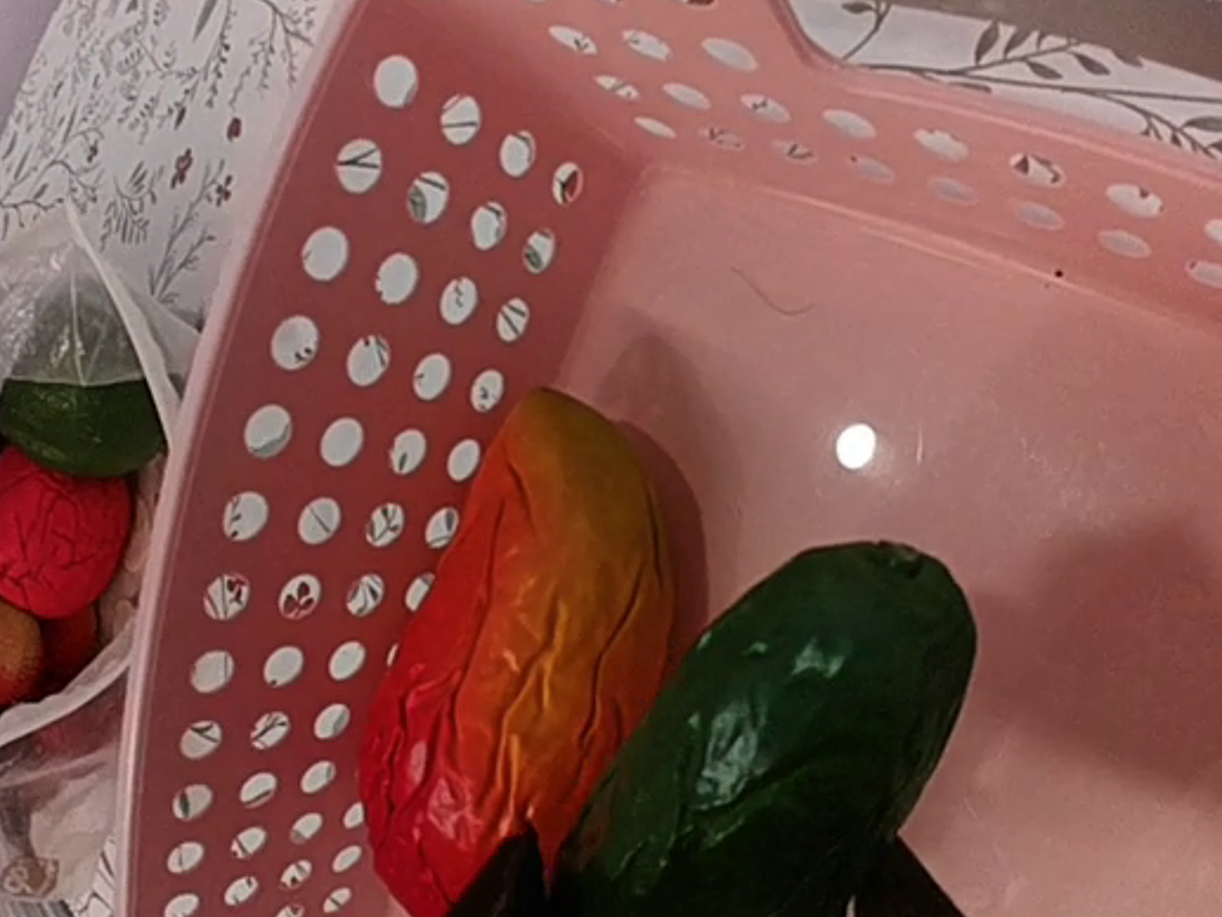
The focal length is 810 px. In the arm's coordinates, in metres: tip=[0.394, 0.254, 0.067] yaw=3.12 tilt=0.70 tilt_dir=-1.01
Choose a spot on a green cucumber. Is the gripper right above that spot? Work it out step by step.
Green cucumber: at (778, 769)
Going straight down, the gripper lands at: (698, 866)
Gap right in the image ≈ 0.017 m
Gap up in the image ≈ 0.019 m
Image right, in the arm's axes = (cos(yaw), sin(yaw)) = (cos(3.12), sin(3.12)) = (-1.000, 0.022)
Image up, in the arm's axes = (-sin(yaw), cos(yaw)) = (-0.022, -1.000)
Move = gap right * image right + gap up * image up = 0.017 * (-1.000, 0.022) + 0.019 * (-0.022, -1.000) = (-0.017, -0.019) m
Target = tip + move = (0.394, 0.254) + (-0.017, -0.019) = (0.377, 0.235) m
Distance to move = sqrt((-0.017)^2 + (-0.019)^2) = 0.025 m
Lined up (within 0.02 m)? 0.025 >= 0.02, so no
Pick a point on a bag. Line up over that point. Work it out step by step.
Bag: at (22, 530)
Going straight down, the gripper lands at: (698, 866)
Gap right in the image ≈ -0.260 m
Gap up in the image ≈ 0.044 m
Image right, in the arm's axes = (cos(yaw), sin(yaw)) = (cos(3.12), sin(3.12)) = (-1.000, 0.022)
Image up, in the arm's axes = (-sin(yaw), cos(yaw)) = (-0.022, -1.000)
Move = gap right * image right + gap up * image up = -0.260 * (-1.000, 0.022) + 0.044 * (-0.022, -1.000) = (0.259, -0.050) m
Target = tip + move = (0.394, 0.254) + (0.259, -0.050) = (0.653, 0.204) m
Distance to move = sqrt(0.259^2 + (-0.050)^2) = 0.264 m
Lined up already (within 0.02 m)? 0.264 >= 0.02, so no
